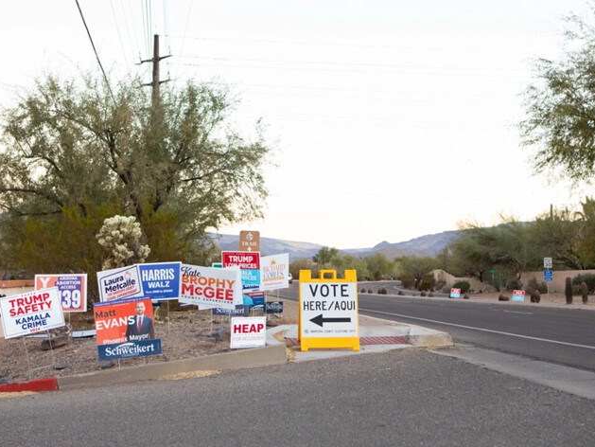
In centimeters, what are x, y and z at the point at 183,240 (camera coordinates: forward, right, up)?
(2882, -455, -66)

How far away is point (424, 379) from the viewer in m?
9.74

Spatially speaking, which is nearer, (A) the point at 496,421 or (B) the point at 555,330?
(A) the point at 496,421

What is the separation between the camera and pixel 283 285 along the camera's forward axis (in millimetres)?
19143

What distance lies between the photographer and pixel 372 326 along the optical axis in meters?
18.9

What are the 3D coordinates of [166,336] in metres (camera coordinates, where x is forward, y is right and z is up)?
(16.45, -2.96, -2.56)

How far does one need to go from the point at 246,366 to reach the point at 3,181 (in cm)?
1849

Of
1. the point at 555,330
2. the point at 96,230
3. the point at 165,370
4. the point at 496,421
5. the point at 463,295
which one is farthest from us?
the point at 463,295

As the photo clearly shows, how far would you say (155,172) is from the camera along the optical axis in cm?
2678

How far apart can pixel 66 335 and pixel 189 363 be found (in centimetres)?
614

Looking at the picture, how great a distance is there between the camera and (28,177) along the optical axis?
90.0 ft

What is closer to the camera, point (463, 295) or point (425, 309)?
point (425, 309)

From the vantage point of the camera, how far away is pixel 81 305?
1751 cm

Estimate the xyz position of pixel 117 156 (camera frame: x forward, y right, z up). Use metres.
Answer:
(27.24, -6.74, 2.50)

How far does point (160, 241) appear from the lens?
81.0ft

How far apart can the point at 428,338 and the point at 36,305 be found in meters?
7.46

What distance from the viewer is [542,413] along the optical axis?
7.54 m

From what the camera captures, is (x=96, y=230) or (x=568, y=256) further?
(x=568, y=256)

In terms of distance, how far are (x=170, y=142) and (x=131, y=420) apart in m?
22.0

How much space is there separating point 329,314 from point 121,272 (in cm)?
416

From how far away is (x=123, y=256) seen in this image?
70.8 ft

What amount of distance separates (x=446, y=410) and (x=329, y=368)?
3.69m

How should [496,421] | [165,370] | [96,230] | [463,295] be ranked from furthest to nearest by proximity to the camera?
1. [463,295]
2. [96,230]
3. [165,370]
4. [496,421]
